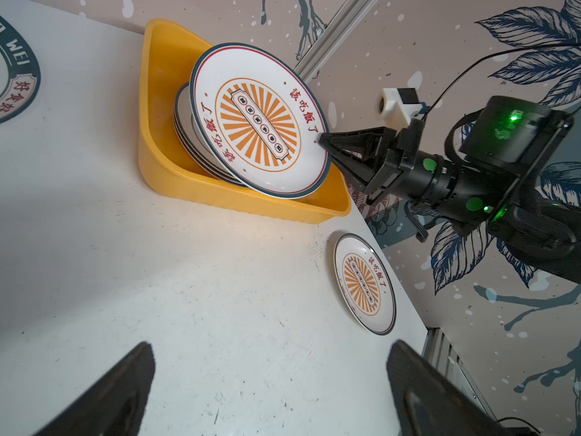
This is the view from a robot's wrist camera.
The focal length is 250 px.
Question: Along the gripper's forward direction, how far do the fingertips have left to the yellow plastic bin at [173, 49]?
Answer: ~35.7 centimeters.

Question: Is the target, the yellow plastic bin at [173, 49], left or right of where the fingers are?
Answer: Left.

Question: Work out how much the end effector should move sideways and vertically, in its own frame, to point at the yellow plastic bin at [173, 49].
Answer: 13.5 centimeters left / 12.7 centimeters up.

